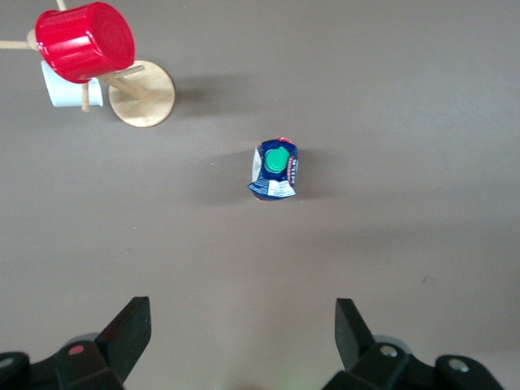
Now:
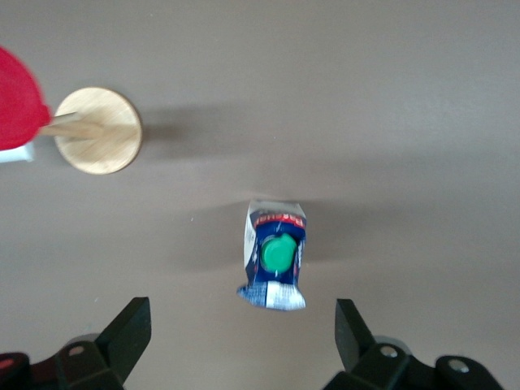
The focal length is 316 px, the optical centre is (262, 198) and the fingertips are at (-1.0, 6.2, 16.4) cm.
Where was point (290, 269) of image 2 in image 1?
[285, 169]
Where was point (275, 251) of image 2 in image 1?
[274, 156]
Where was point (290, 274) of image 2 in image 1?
[285, 172]
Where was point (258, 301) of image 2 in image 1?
[262, 193]
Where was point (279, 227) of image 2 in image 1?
[277, 143]
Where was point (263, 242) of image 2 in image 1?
[266, 152]
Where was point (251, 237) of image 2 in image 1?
[257, 165]
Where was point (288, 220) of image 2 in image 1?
[283, 140]
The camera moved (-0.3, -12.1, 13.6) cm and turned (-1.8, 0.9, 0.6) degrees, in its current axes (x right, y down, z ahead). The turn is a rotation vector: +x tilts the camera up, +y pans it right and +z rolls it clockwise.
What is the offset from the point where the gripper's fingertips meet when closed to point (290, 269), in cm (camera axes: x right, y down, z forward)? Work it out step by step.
Match in image 1: (285, 169)
Lens distortion: small
With the camera's turn undone = (285, 169) rotated by (1.8, -0.9, -0.6) degrees = (280, 159)
Parallax in y = 159 - 269 = -110 px
Pixels from centre = 159 - 198 = -39 px
Depth = (focal length * move down - pixels from centre * move ahead) / parallax = (316 * (-12.1) - (-39) * 13.6) / (-110) = (-3823.6 - (-530.4)) / (-110) = -3293.2 / (-110) = 29.9 cm
Right of the camera = (x - centre x) * depth / focal length = (290 - 262) * 29.9 / 316 = 2.6 cm
Down from the camera = (y - centre y) * depth / focal length = (269 - 198) * 29.9 / 316 = 6.7 cm
Offset = (right, down, depth) - fingertips = (2.6, 6.7, 29.9) - (-1.0, 6.2, 16.4) = (3.6, 0.5, 13.5) cm
Between the fingers? no
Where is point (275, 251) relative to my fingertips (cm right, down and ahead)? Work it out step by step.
Match in image 1: (274, 156)
Lens distortion: small
With the camera's turn undone = (274, 156) rotated by (1.8, -0.9, -0.6) degrees = (269, 146)
Parallax in y = 146 - 251 = -105 px
Pixels from centre = 146 - 198 = -52 px
Depth = (focal length * move down - pixels from centre * move ahead) / parallax = (316 * (-12.1) - (-52) * 13.6) / (-105) = (-3823.6 - (-707.2)) / (-105) = -3116.4 / (-105) = 29.7 cm
Right of the camera = (x - centre x) * depth / focal length = (275 - 262) * 29.7 / 316 = 1.2 cm
Down from the camera = (y - centre y) * depth / focal length = (251 - 198) * 29.7 / 316 = 5.0 cm
Offset = (right, down, depth) - fingertips = (1.2, 5.0, 29.7) - (-1.0, 6.2, 16.4) = (2.2, -1.2, 13.3) cm
Between the fingers? no
